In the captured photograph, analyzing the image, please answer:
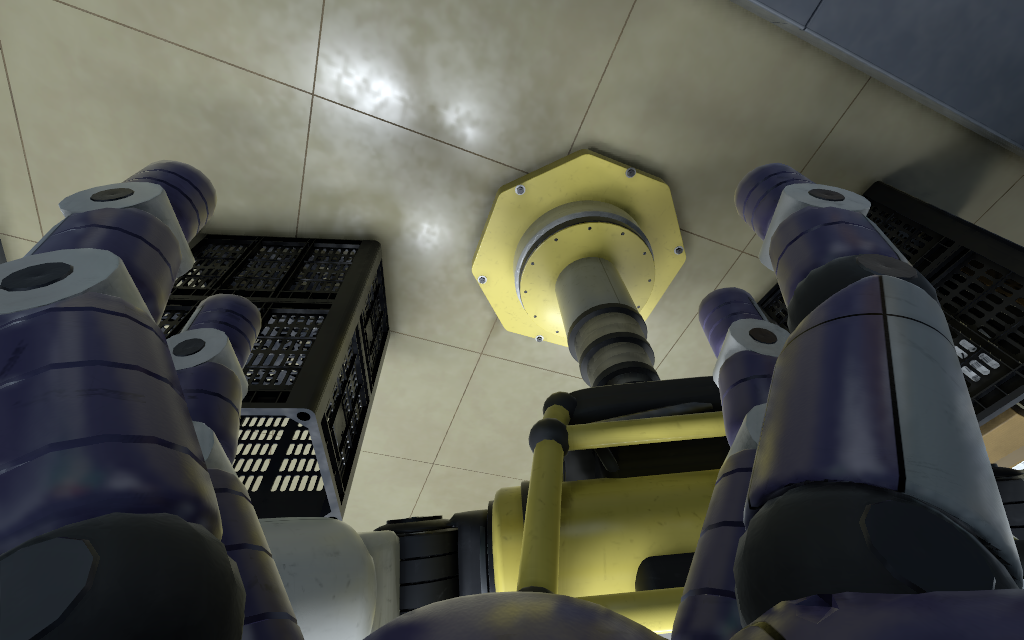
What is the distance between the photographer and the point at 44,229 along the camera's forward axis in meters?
1.16

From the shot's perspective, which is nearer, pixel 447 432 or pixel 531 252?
pixel 531 252

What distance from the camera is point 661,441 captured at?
0.58 m

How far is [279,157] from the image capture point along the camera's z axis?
3.571ft

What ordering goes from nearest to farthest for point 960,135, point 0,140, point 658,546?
point 658,546 → point 0,140 → point 960,135

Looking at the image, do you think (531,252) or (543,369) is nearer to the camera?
(531,252)

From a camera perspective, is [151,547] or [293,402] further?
[293,402]

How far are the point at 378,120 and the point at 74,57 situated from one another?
622 mm

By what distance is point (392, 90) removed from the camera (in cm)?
101.9

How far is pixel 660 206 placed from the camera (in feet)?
3.84

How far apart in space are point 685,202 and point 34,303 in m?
1.30

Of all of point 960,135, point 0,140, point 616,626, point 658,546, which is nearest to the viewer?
point 616,626

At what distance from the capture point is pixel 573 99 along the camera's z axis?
1053 mm

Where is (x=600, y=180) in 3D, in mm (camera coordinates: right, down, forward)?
(220, -346, 1122)

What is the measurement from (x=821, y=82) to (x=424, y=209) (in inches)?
39.47

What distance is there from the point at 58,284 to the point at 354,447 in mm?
1007

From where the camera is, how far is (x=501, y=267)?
1248 millimetres

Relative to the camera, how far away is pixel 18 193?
1.10 m

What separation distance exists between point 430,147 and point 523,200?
10.19 inches

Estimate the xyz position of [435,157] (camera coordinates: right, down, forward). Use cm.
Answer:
(-18.8, -39.9, 111.0)

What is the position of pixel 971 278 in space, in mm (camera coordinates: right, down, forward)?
(966, -87, 950)

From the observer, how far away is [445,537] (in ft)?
1.76

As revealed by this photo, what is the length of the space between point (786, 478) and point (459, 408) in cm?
160.5
